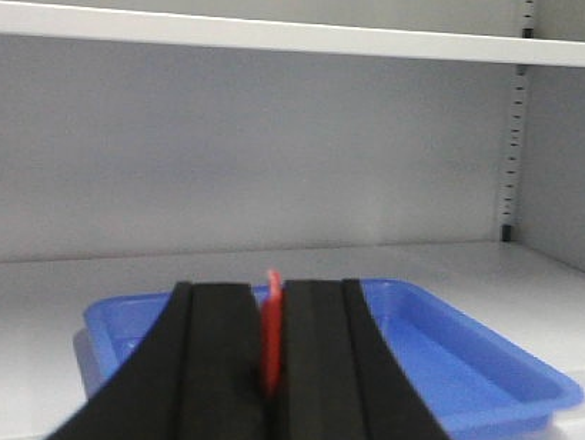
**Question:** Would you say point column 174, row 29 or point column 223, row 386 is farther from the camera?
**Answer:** point column 174, row 29

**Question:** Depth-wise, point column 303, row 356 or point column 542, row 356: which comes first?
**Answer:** point column 303, row 356

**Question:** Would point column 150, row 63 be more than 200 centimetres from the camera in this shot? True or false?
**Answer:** false

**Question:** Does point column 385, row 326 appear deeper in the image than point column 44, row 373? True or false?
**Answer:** true

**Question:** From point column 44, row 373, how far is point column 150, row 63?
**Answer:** around 37 centimetres

